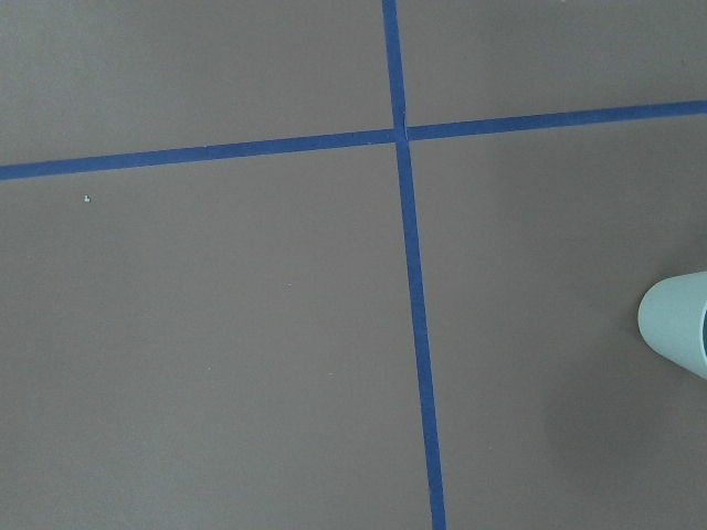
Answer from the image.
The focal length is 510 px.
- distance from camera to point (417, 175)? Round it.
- 0.36 m
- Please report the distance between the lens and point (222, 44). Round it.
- 0.36 m
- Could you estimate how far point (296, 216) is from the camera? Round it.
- 0.36 m
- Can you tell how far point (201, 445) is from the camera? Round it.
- 0.36 m
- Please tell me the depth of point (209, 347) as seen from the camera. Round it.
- 0.36 m
